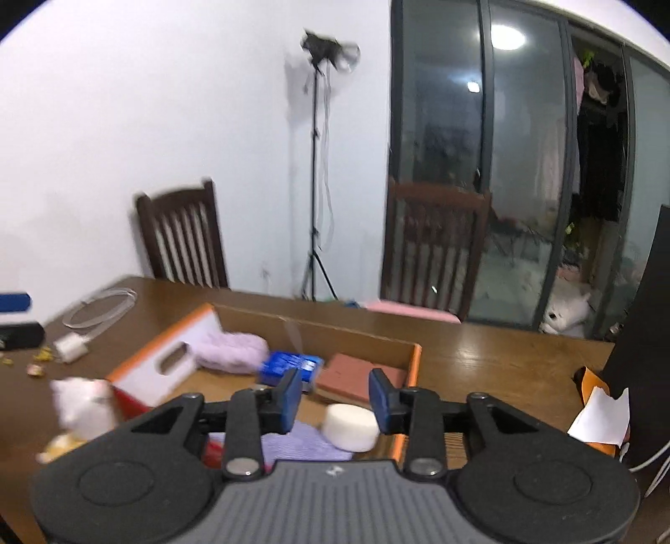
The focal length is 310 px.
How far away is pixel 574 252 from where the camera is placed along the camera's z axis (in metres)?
2.192

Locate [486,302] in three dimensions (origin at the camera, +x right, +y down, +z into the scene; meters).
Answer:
(1.056, 0.001, 2.022)

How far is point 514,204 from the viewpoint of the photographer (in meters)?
1.670

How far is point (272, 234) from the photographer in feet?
5.795

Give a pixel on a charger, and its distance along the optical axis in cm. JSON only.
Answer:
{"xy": [71, 347], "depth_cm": 40.8}

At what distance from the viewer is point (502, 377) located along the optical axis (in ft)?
1.401

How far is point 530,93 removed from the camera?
1311mm

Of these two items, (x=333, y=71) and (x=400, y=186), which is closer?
(x=400, y=186)

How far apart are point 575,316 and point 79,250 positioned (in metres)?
2.859

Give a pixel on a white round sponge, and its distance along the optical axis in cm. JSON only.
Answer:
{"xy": [351, 427], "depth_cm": 29.5}

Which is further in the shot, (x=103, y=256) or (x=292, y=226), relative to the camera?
(x=292, y=226)

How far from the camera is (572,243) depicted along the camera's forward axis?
7.150ft

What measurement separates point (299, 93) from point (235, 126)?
644mm

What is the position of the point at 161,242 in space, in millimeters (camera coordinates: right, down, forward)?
(-561, -192, 871)

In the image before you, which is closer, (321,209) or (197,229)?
(197,229)

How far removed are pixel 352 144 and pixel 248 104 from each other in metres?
0.671

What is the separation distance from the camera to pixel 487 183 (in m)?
1.616

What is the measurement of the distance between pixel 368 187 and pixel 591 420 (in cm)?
169.5

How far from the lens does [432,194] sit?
106.3cm
